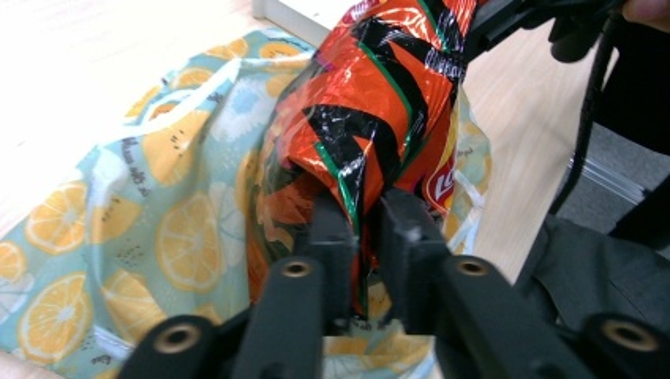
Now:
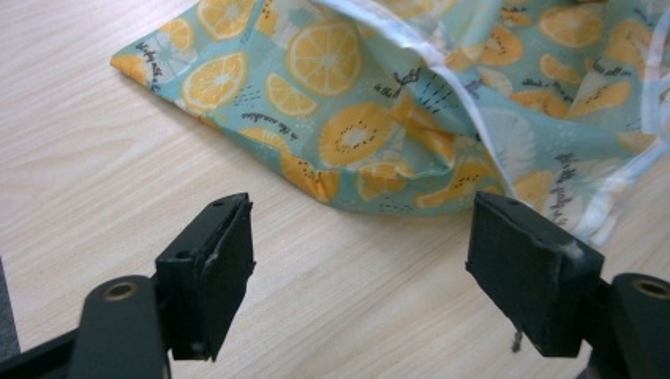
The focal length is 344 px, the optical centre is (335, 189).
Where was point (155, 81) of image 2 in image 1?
out of view
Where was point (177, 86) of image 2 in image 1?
[13, 329]
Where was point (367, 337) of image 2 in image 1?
out of view
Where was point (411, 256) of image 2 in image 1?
out of view
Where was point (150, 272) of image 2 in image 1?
out of view
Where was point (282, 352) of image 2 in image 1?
out of view
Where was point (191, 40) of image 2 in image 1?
[24, 265]
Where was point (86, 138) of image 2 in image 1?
out of view
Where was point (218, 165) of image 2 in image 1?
out of view
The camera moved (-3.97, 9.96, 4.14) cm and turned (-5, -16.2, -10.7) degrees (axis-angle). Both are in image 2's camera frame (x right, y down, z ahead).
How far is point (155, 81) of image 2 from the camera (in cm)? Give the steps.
In image 1: out of view, so can't triangulate
Depth ≈ 22.4 cm
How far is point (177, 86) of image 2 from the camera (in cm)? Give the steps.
In image 1: (13, 329)
Lens distortion: small
With the camera's turn undone = (13, 329) rotated by (5, 16.2, 10.7) degrees = (152, 232)
Shift in y = 232 - 86 = 146 px
Pixels from centre = 232 - 189 = 43 px
Depth = (focal length × move down - pixels from centre × move ahead) / shift = (344 × 9.96 - 43 × 4.14) / 146 = (3426.24 - 178.02) / 146 = 3248.22 / 146 = 22.2 cm
